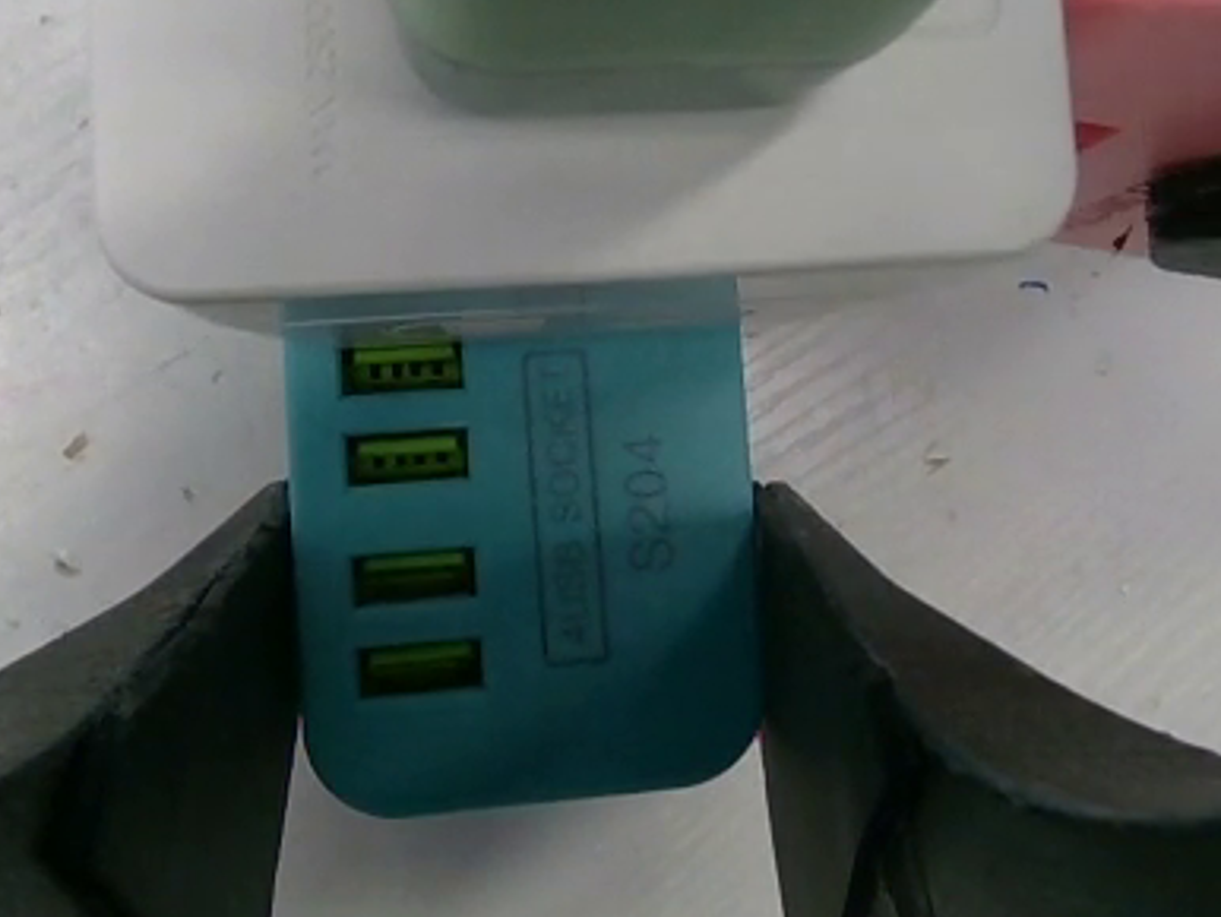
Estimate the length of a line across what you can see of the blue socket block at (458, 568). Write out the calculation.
True size: about 4.8 cm
Edge pixels: (294, 576), (752, 556)
Size in pixels = sqrt((752 - 294)^2 + (576 - 556)^2) = 458 px
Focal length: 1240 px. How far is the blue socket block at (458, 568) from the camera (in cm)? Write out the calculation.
Distance from the camera = focal length * true size / size in pixels = 1240 * 4.8 / 458 = 13.0 cm
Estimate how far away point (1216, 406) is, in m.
0.201
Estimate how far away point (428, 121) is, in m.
0.071
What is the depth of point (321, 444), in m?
0.126
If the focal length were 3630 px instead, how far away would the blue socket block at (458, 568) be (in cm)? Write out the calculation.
Distance from the camera = focal length * true size / size in pixels = 3630 * 4.8 / 458 = 38.0 cm
